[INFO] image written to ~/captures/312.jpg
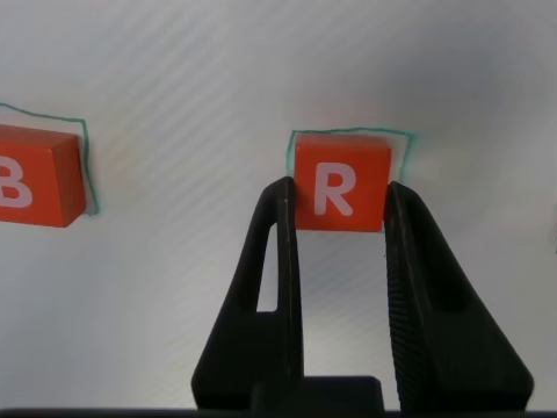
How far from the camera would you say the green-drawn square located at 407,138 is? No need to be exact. roughly 128 millimeters
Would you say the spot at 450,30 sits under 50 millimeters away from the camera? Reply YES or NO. NO
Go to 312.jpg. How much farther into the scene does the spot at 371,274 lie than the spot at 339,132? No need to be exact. roughly 26 millimeters
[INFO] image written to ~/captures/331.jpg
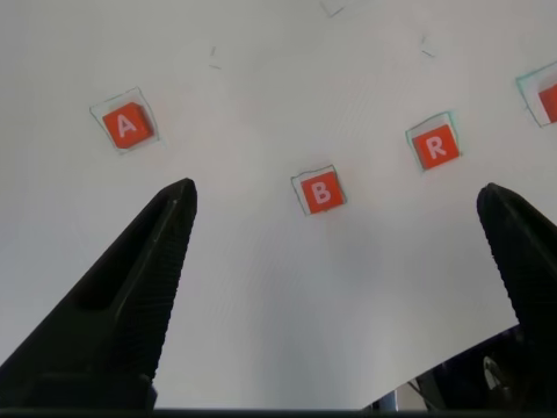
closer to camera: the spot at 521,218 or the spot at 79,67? the spot at 521,218
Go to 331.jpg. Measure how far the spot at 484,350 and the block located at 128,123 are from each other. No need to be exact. roughly 384 millimeters
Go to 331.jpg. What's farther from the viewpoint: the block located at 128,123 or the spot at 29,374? the block located at 128,123
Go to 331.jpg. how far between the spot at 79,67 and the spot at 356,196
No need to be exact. roughly 270 millimeters
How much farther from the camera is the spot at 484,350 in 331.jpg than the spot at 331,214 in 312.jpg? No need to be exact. 219 millimeters
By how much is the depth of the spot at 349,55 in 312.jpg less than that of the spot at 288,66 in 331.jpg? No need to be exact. 209 millimeters
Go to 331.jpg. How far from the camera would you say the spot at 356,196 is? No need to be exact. roughly 331 millimeters
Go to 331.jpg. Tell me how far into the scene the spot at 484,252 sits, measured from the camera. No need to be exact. roughly 326 millimeters
